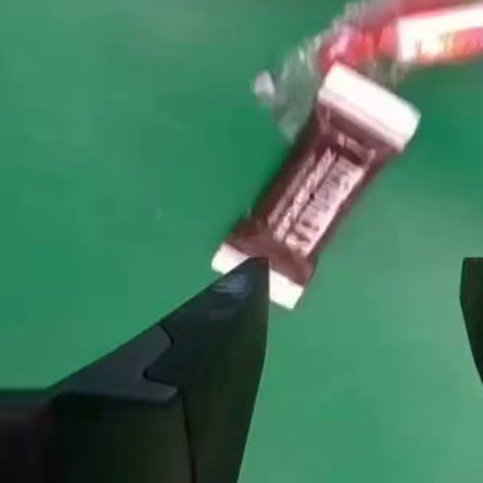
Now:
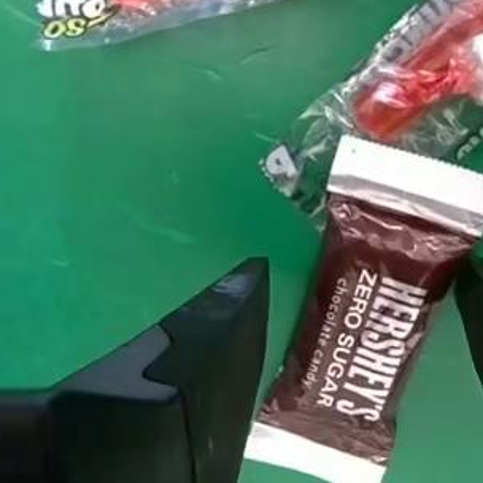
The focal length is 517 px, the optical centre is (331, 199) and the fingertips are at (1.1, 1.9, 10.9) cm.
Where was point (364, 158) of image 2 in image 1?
[345, 82]
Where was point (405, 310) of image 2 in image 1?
[347, 181]
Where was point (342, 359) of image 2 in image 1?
[298, 206]
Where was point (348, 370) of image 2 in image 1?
[300, 214]
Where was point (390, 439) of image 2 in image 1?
[311, 271]
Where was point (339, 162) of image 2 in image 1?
[330, 82]
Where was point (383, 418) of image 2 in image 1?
[310, 255]
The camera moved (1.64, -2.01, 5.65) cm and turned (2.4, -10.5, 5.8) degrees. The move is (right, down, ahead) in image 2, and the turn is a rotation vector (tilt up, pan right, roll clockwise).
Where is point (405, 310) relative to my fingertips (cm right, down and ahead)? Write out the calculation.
Same point in image 1: (347, 181)
Lens distortion: small
Without the rotation = (347, 181) rotated by (-2.4, 10.5, -5.8) degrees = (442, 196)
Disparity in y = 196 − 310 = -114 px
Pixels from centre = 196 − 199 = -3 px
Depth = (focal length × move down − pixels from centre × move ahead) ÷ disparity = (517 × (-2.01) − (-3) × 5.65) ÷ (-114) = (-1039.17 − (-16.95)) ÷ (-114) = -1022.22 ÷ (-114) = 9.0 cm
Right of the camera = (x − centre x) × depth ÷ focal length = (405 − 331) × 9.0 ÷ 517 = 1.3 cm
Down from the camera = (y − centre y) × depth ÷ focal length = (310 − 199) × 9.0 ÷ 517 = 1.9 cm
Offset = (right, down, depth) − fingertips = (1.3, 1.9, 9.0) − (1.1, 1.9, 10.9) = (0.2, 0.0, -1.9) cm
Would the fingertips close on that exact spot? yes
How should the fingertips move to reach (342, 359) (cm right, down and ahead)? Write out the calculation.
Same point in image 1: (298, 206)
Lens distortion: small
Without the rotation = (298, 206) rotated by (-2.4, 10.5, -5.8) degrees = (395, 226)
Disparity in y = 226 − 359 = -133 px
Pixels from centre = 226 − 199 = 27 px
Depth = (focal length × move down − pixels from centre × move ahead) ÷ disparity = (517 × (-2.01) − 27 × 5.65) ÷ (-133) = (-1039.17 − 152.55) ÷ (-133) = -1191.72 ÷ (-133) = 9.0 cm
Right of the camera = (x − centre x) × depth ÷ focal length = (342 − 331) × 9.0 ÷ 517 = 0.2 cm
Down from the camera = (y − centre y) × depth ÷ focal length = (359 − 199) × 9.0 ÷ 517 = 2.8 cm
Offset = (right, down, depth) − fingertips = (0.2, 2.8, 9.0) − (1.1, 1.9, 10.9) = (-0.9, 0.9, -1.9) cm
Would the fingertips close on that exact spot? yes
